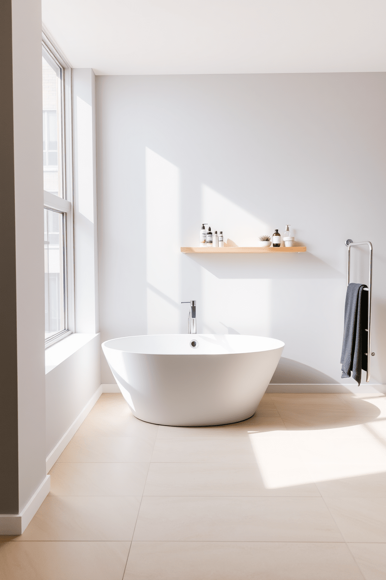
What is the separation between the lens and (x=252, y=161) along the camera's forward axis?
3822mm

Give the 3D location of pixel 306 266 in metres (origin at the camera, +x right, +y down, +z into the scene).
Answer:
(0.99, -0.20, 3.87)

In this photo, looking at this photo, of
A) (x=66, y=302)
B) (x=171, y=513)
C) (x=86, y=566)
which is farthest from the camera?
(x=66, y=302)

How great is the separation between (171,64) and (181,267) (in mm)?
1649

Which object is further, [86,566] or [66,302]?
[66,302]

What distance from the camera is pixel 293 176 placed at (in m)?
3.82

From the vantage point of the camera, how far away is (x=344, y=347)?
3.56 meters

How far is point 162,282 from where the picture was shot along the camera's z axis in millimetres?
3902

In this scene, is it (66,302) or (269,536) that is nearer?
(269,536)

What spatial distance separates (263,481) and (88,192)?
2.63 metres

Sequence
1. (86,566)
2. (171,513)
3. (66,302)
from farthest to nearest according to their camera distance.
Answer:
1. (66,302)
2. (171,513)
3. (86,566)

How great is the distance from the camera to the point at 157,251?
3891 millimetres

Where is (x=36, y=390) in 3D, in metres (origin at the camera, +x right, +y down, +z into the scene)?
(-0.72, 0.46, 2.05)

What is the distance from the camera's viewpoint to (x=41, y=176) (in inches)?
84.4

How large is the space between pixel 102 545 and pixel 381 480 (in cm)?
147

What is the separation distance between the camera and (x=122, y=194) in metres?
3.87

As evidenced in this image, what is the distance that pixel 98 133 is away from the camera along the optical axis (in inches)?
151

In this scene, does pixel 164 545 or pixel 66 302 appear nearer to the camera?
pixel 164 545

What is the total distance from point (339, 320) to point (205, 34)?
8.19ft

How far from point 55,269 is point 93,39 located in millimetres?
1691

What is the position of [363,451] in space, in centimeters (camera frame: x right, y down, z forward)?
(103, 98, 270)

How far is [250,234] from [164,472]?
2144mm

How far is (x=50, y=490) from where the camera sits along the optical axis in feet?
7.34
